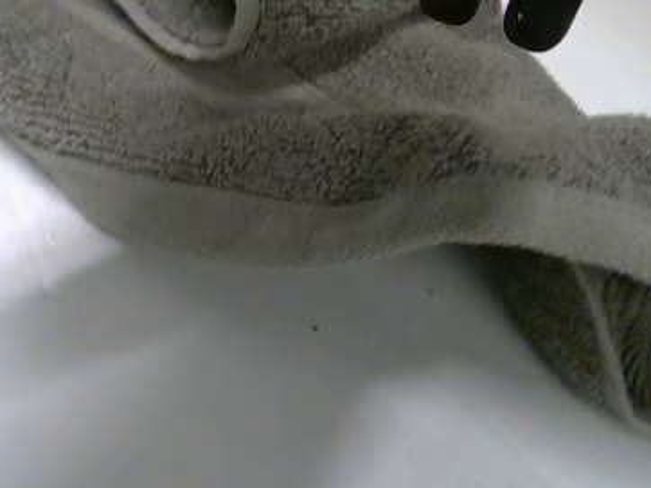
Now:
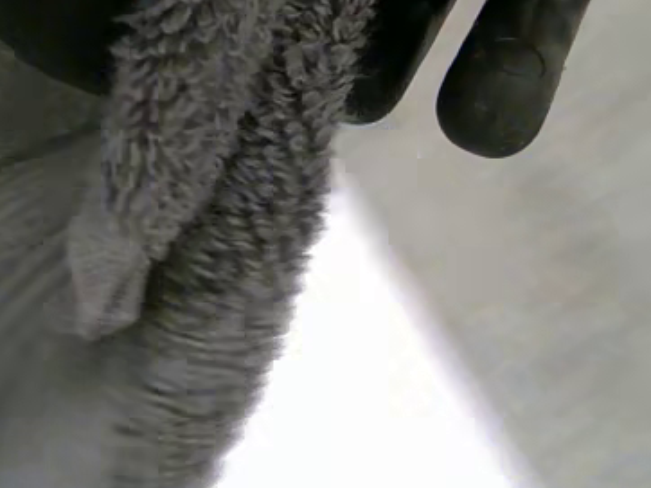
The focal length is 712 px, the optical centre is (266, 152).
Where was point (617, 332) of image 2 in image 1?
out of view
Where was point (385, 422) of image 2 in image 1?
out of view
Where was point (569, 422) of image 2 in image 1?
out of view
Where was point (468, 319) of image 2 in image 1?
out of view
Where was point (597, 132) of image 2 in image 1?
out of view
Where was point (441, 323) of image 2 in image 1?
out of view
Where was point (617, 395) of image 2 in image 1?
out of view
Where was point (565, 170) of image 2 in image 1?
out of view
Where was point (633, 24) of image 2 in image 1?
out of view
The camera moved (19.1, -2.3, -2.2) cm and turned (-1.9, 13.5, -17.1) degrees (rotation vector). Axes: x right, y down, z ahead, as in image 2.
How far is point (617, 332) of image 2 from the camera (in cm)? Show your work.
Same point in image 1: out of view, so can't triangulate
Estimated depth ≈ 57.3 cm
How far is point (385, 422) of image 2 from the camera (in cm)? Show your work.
Same point in image 1: out of view, so can't triangulate
Estimated depth ≈ 52.5 cm
